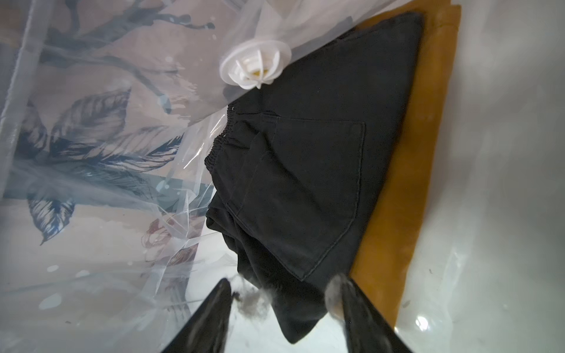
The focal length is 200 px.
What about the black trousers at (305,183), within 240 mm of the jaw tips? Yes
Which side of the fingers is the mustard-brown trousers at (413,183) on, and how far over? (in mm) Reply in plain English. Roughly 99 mm right for the mustard-brown trousers at (413,183).
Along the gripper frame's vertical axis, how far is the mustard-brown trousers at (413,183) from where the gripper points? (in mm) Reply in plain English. 13 mm up in the tool frame.
